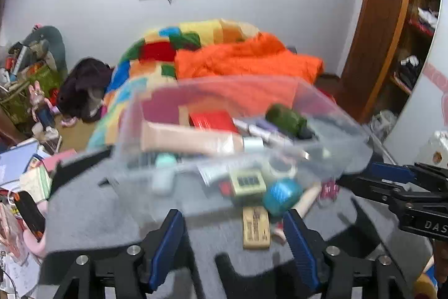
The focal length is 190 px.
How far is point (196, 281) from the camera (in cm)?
13.4
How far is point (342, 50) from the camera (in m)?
1.816
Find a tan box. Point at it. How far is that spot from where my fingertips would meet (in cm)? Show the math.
Where the fingertips would meet: pixel (233, 213), depth ≈ 13.1 cm
Tan box: pixel (255, 227), depth ≈ 16.5 cm
Ahead = object depth - fingertip depth = 16.5 - 13.1 = 3.4 cm
Right of the fingertips ≈ 2.1 cm
Down from the fingertips ≈ 2.3 cm
Distance = √(ahead² + right² + down²) = √(3.4² + 2.1² + 2.3²) = 4.6 cm
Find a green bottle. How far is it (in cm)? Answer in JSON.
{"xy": [286, 119], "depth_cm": 25.4}
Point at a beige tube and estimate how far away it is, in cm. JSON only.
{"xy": [190, 140], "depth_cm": 21.4}
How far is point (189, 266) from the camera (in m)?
0.143
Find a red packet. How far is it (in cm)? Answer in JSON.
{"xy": [215, 120], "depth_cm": 25.0}
